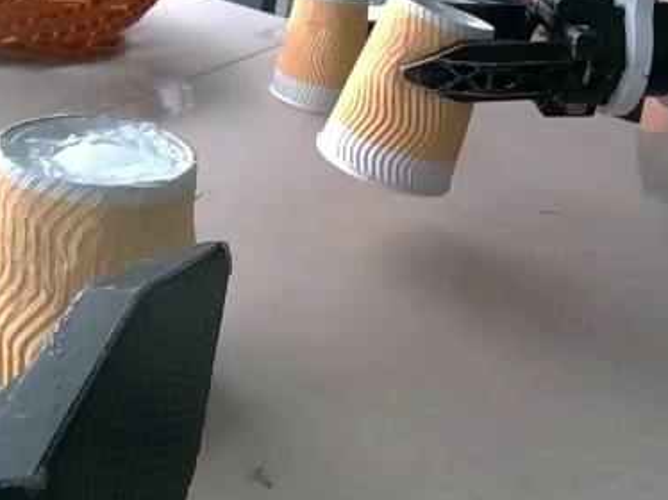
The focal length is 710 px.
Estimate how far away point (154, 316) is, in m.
0.075
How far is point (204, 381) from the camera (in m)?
0.090
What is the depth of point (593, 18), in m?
0.328
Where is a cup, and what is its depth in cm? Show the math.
Pixel: (397, 136)
Opposite edges: (377, 180), (437, 2)
Size in the image = √((437 - 377)² + (180 - 2)²) = 188 px
Physical size ≈ 8.9 cm
Depth = focal length × physical size / size in the image = 710 × 8.9 / 188 = 33.6 cm
